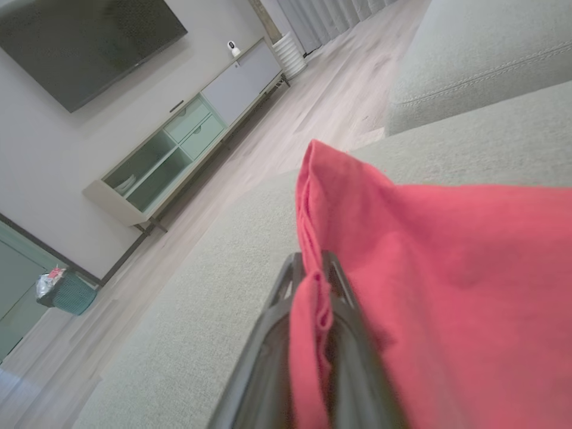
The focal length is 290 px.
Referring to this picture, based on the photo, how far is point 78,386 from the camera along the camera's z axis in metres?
1.249

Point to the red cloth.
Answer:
(493,267)

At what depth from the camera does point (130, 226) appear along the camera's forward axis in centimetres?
219.5

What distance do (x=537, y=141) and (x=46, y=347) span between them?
2.622 m

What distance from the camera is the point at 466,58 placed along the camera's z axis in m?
0.399

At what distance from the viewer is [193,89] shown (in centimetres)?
268.2

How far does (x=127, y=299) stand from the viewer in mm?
1609

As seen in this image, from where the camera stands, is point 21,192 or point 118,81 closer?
point 21,192

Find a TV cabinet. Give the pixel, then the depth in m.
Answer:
(182, 143), 2.185 m

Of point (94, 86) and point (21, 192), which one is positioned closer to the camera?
point (21, 192)

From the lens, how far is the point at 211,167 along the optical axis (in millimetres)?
2584

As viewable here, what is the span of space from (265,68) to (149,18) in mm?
972

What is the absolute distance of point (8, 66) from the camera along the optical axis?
6.035 feet

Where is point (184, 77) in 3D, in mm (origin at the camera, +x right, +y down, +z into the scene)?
(-854, -1159, 2642)

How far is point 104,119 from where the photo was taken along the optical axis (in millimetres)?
2173

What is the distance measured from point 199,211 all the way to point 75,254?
0.847 m

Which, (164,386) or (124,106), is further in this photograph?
(124,106)

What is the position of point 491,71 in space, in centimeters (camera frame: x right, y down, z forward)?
(26.5, -18.5, 36.8)

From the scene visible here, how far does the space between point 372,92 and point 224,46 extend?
199.4 centimetres
